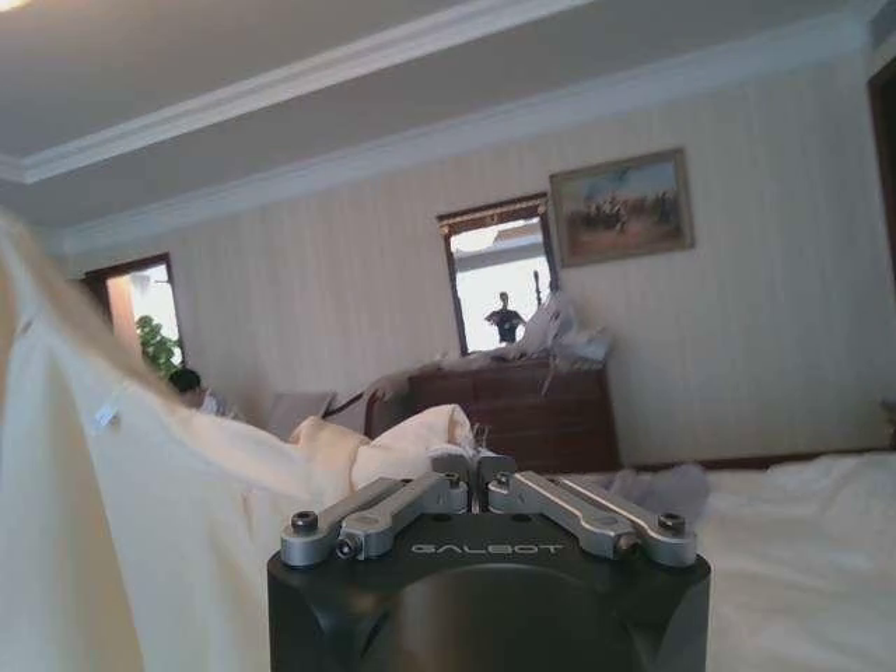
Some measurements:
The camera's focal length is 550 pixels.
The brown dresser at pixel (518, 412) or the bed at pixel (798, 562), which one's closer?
bed
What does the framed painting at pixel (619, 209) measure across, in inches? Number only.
31.9
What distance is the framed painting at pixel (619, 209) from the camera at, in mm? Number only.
3399
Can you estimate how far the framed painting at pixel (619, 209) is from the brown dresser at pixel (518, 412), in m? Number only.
1.412
